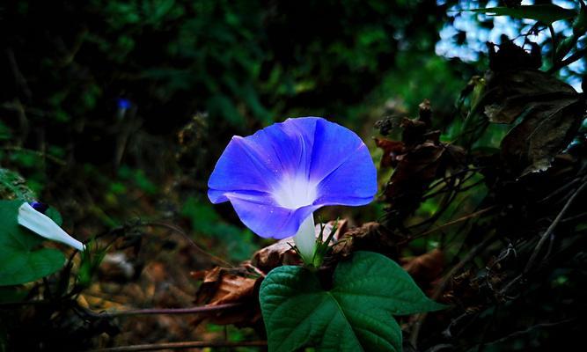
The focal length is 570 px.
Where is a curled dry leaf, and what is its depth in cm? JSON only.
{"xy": [368, 240], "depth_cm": 22.4}
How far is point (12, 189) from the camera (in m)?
0.224
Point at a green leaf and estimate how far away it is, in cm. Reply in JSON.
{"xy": [531, 12], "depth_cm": 20.1}
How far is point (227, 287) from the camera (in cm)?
23.1
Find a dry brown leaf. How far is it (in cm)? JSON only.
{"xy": [229, 294], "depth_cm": 22.5}
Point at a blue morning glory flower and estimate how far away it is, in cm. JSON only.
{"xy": [292, 177], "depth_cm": 20.7}
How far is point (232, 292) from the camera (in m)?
0.225
